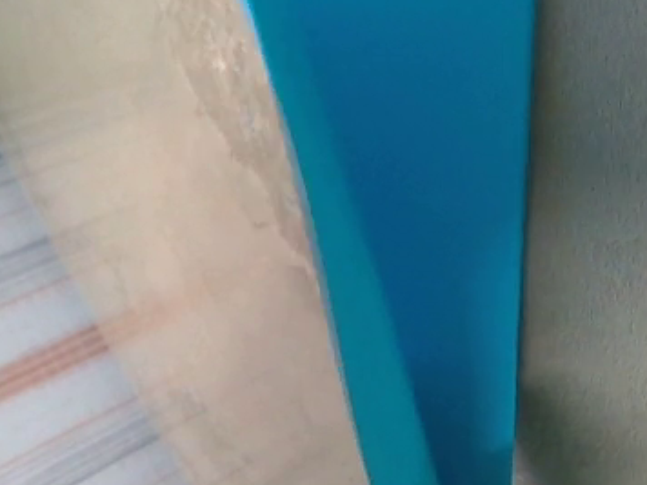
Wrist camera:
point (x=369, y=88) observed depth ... 16.0 centimetres
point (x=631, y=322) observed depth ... 13.0 centimetres
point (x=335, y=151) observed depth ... 17.2 centimetres
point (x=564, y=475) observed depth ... 16.6 centimetres
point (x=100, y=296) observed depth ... 61.8 centimetres
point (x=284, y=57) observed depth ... 17.5 centimetres
